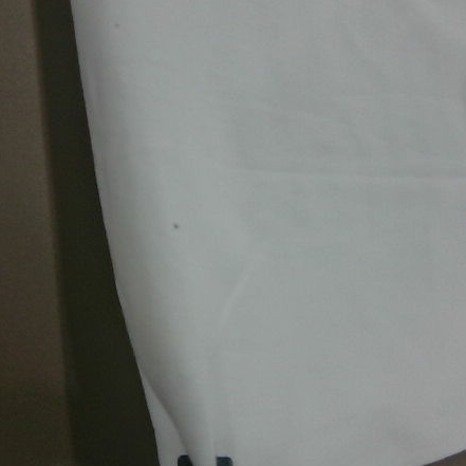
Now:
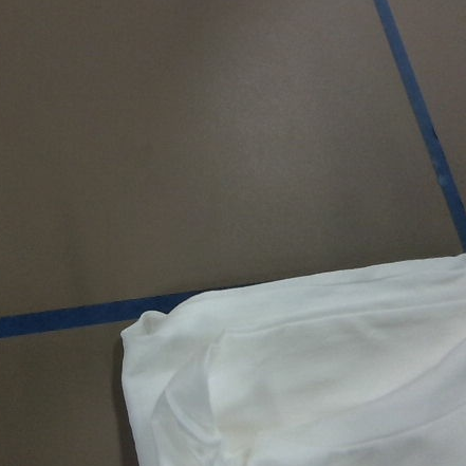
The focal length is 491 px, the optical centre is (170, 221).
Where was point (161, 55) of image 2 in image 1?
out of view
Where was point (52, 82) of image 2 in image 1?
out of view
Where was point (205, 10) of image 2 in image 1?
out of view
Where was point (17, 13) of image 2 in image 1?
out of view
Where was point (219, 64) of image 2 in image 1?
out of view
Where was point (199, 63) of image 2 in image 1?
out of view
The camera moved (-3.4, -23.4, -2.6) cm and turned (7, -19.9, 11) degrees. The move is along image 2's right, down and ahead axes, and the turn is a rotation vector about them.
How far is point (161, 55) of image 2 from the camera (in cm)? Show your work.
In image 1: out of view, so can't triangulate
Depth by eye ≈ 30.0 cm
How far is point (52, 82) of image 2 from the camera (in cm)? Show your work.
In image 1: out of view, so can't triangulate
Depth by eye ≈ 28.5 cm
